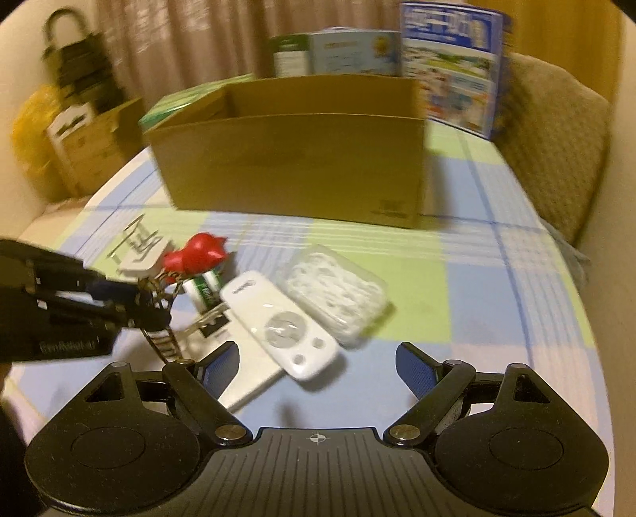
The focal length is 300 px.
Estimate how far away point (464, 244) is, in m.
0.298
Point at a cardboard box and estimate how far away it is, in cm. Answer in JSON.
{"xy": [312, 146], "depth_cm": 27.1}
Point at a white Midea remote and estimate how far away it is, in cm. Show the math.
Position in the image: (288, 334)
Endpoints: (260, 343), (296, 305)
Apparent size = √((296 - 260)² + (343 - 305)²) = 52 px
Real size ≈ 4.0 cm
Distance = focal length × real size / apparent size = 300 × 4.0 / 52 = 23.1 cm
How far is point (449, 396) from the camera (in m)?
0.070
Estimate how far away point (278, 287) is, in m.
0.276
